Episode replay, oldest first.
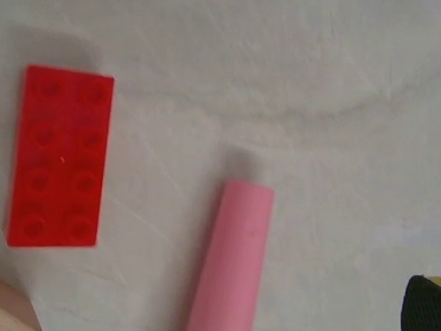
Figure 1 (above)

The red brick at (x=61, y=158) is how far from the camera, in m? 0.16 m
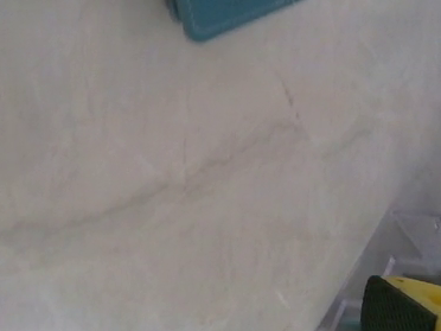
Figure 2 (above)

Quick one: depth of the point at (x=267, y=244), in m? 0.24 m
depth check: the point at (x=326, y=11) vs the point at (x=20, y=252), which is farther the point at (x=326, y=11)
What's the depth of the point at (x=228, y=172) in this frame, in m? 0.21 m
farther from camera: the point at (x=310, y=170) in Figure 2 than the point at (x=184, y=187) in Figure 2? yes
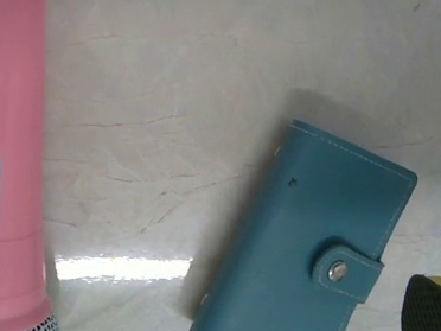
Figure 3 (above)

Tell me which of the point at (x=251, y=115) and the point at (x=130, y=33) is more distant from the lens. the point at (x=251, y=115)
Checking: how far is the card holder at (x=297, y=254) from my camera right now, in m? 0.20 m
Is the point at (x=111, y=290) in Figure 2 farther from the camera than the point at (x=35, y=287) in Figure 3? yes
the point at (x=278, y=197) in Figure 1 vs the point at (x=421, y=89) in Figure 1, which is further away the point at (x=421, y=89) in Figure 1
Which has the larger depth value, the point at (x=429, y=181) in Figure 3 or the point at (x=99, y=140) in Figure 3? the point at (x=429, y=181) in Figure 3
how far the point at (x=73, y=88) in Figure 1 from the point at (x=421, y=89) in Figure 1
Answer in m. 0.20 m
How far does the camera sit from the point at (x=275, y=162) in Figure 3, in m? 0.20 m
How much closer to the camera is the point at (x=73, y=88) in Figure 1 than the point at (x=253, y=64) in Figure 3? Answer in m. 0.04 m
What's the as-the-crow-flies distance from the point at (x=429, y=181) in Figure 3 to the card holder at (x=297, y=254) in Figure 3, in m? 0.09 m
